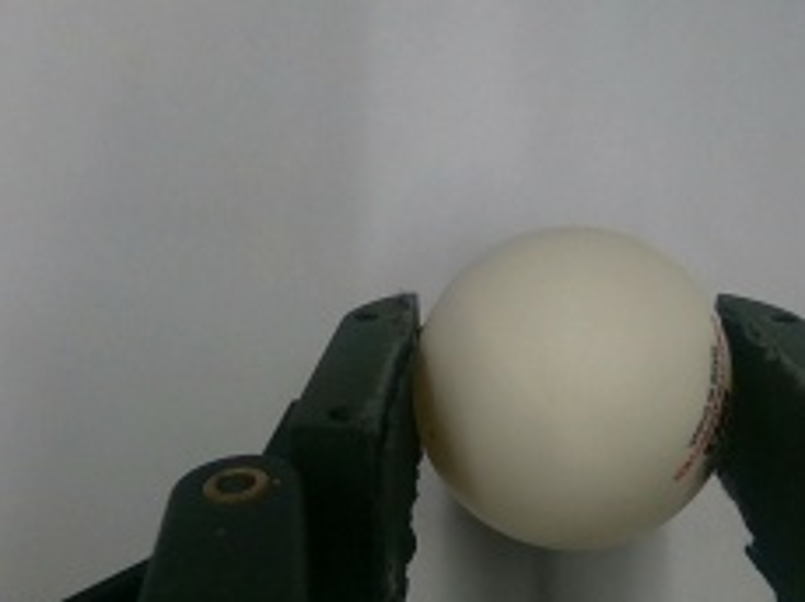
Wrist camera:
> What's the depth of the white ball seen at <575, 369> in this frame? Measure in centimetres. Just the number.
7.2
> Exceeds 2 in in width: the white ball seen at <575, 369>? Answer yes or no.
No.
